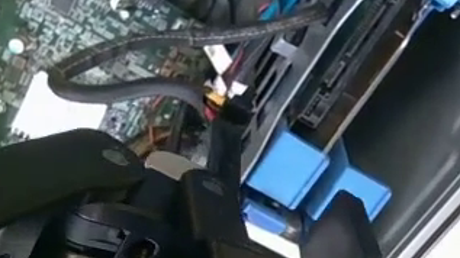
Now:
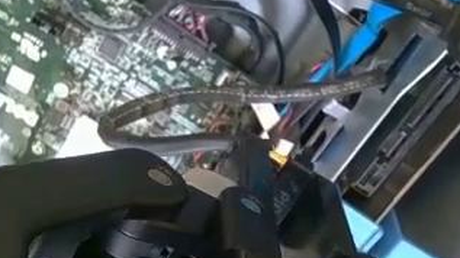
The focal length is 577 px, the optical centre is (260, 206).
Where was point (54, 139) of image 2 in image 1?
[14, 97]
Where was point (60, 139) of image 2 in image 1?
[19, 96]
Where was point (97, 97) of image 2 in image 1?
[54, 52]
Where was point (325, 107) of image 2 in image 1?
[274, 47]
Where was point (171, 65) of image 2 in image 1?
[125, 15]
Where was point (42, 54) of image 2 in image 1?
out of view
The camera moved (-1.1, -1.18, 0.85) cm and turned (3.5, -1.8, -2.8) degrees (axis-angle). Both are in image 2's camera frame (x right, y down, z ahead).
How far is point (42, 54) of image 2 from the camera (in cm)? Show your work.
Same point in image 1: out of view, so can't triangulate
Estimated depth ≈ 32.0 cm
